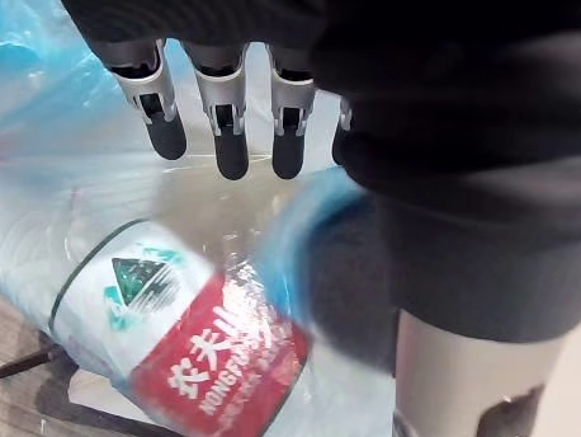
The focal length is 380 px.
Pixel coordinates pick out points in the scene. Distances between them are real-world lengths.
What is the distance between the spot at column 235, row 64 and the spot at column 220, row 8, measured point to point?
2.2 inches
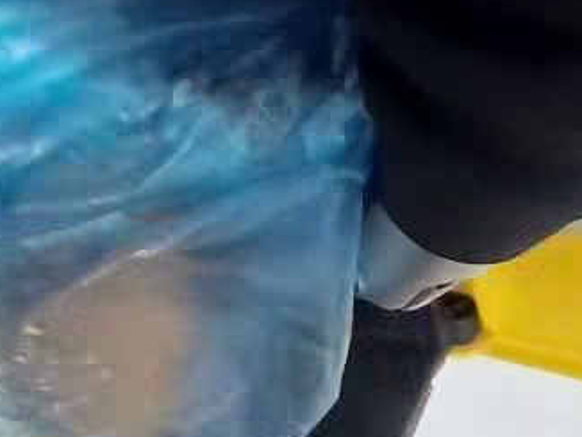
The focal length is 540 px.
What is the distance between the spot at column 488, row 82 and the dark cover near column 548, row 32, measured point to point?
0.4 inches
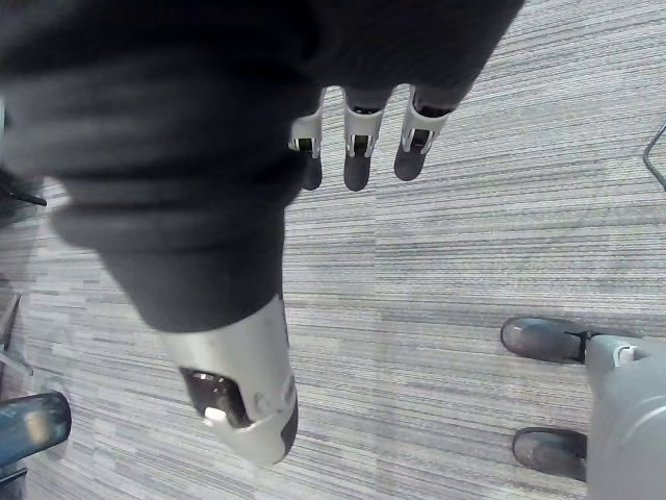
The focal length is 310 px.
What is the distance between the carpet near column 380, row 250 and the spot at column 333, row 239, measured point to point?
4.2 inches
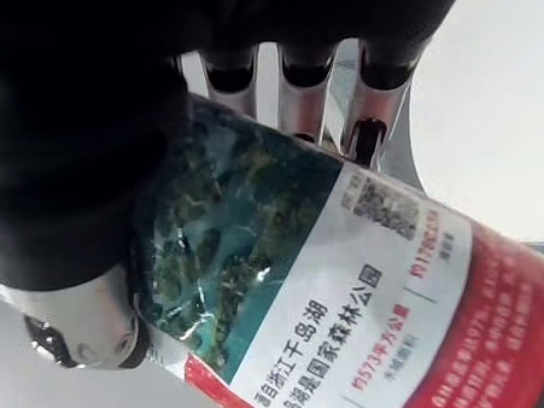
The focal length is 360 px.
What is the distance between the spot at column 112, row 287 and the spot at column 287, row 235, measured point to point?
1.4 inches
